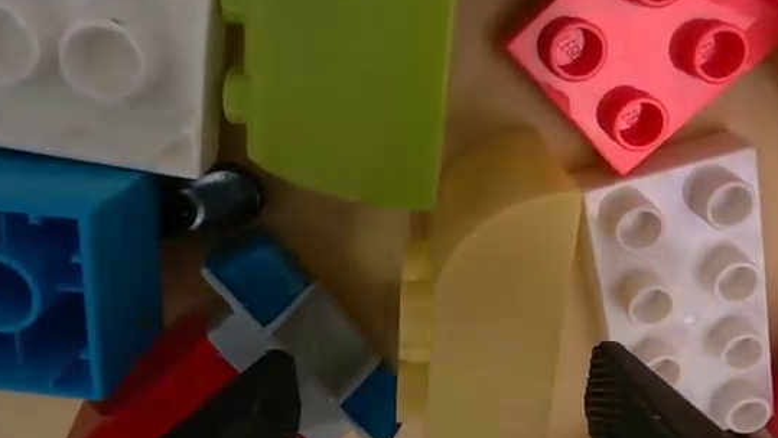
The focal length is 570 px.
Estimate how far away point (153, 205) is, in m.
0.10
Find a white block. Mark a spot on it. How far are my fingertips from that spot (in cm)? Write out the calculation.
Where the fingertips would meet: at (445, 378), depth ≈ 9.5 cm
White block: at (683, 285), depth ≈ 10.8 cm
Forward = object depth − fingertip depth = 10.8 − 9.5 = 1.3 cm
Right of the fingertips ≈ 4.6 cm
Down from the fingertips ≈ -1.3 cm
Straight-line distance = √(forward² + right² + down²) = √(1.3² + 4.6² + (-1.3)²) = 5.0 cm
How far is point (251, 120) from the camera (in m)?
0.09
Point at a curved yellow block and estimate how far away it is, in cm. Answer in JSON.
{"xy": [503, 305], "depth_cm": 8.1}
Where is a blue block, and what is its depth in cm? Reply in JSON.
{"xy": [55, 285], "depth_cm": 8.4}
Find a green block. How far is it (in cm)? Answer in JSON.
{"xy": [351, 74], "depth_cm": 7.3}
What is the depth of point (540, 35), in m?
0.09
